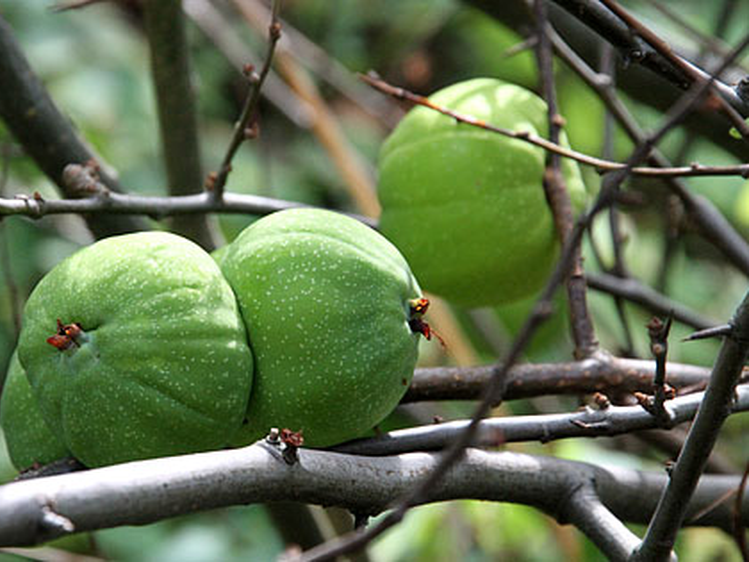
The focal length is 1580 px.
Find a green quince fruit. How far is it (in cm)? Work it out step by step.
Position in the image: (323, 323)
Edges: (305, 209), (339, 441)
Apparent size = sqrt((339 - 305)^2 + (441 - 209)^2) = 234 px
Real size: about 5.2 cm
Distance from the camera = focal length * real size / apparent size = 1580 * 5.2 / 234 = 35.1 cm
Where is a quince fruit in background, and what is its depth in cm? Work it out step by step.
Position in the image: (473, 195)
Edges: (462, 82), (482, 305)
Apparent size = sqrt((482 - 462)^2 + (305 - 82)^2) = 224 px
Real size: about 5.9 cm
Distance from the camera = focal length * real size / apparent size = 1580 * 5.9 / 224 = 41.6 cm
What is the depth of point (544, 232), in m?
0.423
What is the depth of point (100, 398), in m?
0.343
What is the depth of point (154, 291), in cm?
34.6
